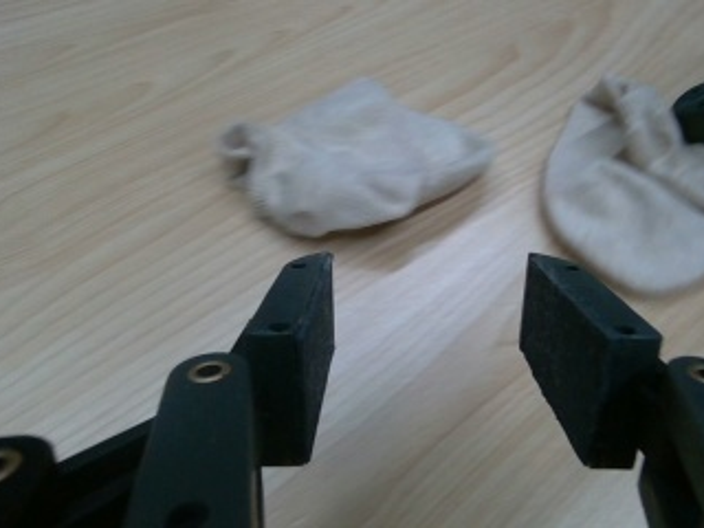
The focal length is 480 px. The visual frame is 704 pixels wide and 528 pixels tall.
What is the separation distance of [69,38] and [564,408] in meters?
0.328

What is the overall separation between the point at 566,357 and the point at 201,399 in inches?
2.40

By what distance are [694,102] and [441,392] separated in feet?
0.574

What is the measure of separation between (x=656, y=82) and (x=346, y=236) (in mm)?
198

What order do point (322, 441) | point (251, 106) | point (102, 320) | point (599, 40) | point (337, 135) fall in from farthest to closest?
1. point (599, 40)
2. point (251, 106)
3. point (337, 135)
4. point (102, 320)
5. point (322, 441)

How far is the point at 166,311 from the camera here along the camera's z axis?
0.574 feet

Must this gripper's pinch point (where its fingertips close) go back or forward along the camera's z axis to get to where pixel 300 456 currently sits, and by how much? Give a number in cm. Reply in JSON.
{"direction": "back", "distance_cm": 3.3}

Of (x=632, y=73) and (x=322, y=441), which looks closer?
(x=322, y=441)

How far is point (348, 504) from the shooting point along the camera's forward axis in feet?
0.442

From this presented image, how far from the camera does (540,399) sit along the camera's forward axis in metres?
0.150

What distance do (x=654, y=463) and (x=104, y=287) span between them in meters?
0.180

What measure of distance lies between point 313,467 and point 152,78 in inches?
8.75

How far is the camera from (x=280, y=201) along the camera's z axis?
0.186m

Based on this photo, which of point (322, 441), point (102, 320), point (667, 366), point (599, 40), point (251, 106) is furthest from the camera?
point (599, 40)

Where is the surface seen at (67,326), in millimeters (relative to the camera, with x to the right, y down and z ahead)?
(-99, 22, 173)

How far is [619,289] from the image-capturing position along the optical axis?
174 mm

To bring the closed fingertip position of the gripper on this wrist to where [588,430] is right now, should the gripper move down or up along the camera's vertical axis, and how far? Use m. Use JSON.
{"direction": "down", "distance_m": 0.019}

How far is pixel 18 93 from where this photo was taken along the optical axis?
0.257m

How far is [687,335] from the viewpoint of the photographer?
0.530ft

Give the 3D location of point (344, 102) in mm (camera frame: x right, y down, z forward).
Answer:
(-3, -71, 212)

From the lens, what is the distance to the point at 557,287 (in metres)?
0.087

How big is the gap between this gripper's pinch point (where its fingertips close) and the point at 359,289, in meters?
0.067

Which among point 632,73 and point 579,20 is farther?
point 579,20

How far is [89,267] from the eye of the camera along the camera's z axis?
18.8 cm

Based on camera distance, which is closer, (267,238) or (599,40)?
(267,238)

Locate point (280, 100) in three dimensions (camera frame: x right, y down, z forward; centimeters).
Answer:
(-3.6, -8.4, 24.8)

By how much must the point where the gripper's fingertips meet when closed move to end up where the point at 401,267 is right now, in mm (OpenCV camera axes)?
(2, -6, 70)
